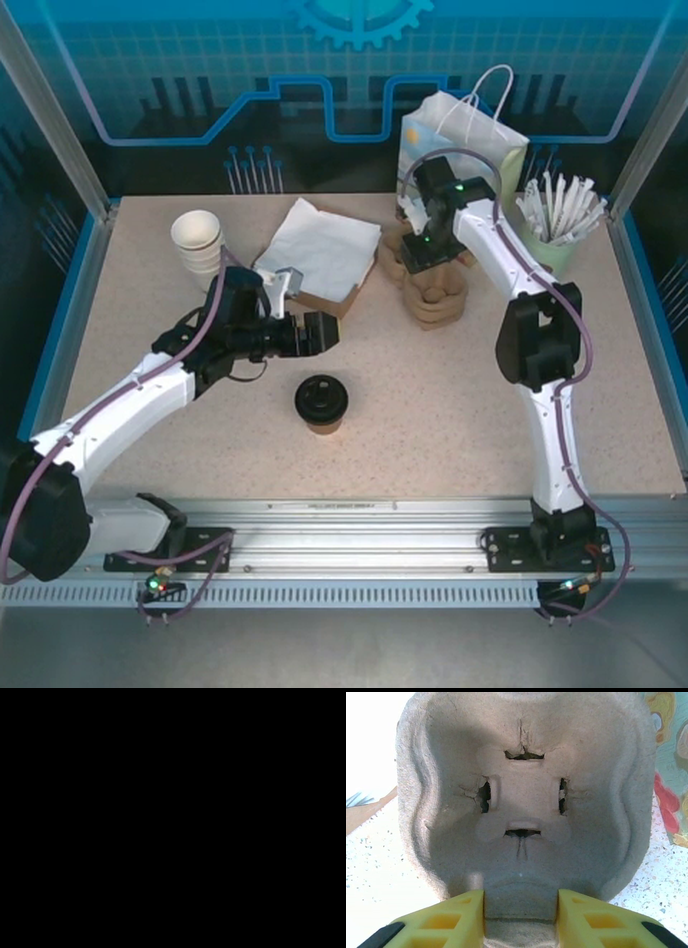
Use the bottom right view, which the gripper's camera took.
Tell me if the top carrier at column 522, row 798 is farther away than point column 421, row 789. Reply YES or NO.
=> YES
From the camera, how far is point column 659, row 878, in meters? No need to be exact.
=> 0.19 meters
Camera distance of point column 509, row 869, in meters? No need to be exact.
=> 0.09 meters
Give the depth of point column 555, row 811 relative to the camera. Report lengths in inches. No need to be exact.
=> 5 inches
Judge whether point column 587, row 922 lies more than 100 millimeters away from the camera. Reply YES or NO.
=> NO
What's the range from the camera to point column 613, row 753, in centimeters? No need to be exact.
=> 9 centimeters
